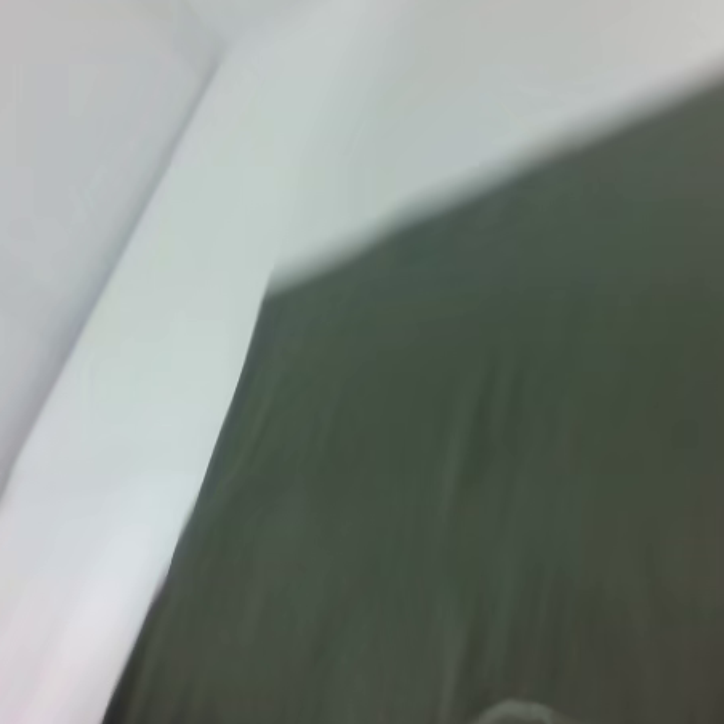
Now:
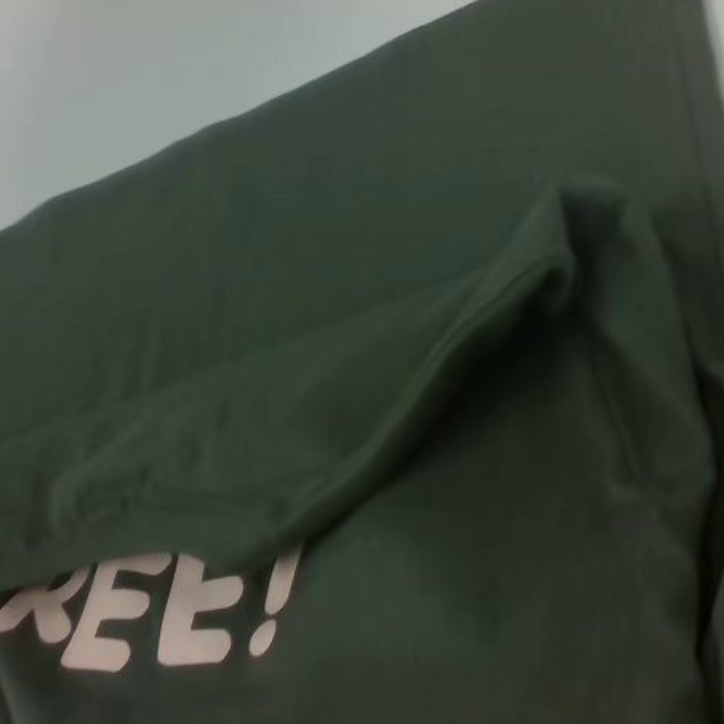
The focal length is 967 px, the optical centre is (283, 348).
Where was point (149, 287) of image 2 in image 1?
[478, 346]
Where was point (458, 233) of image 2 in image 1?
out of view
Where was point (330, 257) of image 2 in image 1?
[673, 321]
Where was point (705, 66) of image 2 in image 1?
out of view
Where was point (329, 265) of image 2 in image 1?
[671, 329]
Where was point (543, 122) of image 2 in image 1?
out of view
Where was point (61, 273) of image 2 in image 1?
[388, 331]
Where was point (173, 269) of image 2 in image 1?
[502, 330]
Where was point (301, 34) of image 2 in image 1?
[624, 94]
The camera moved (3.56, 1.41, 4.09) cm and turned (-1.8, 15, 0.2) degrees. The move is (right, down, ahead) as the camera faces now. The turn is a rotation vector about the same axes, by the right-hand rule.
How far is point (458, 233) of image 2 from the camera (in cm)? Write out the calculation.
In image 1: out of view, so can't triangulate
Estimated depth ~ 40.8 cm
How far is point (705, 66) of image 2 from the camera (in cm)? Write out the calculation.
In image 1: out of view, so can't triangulate
Estimated depth ~ 38.7 cm
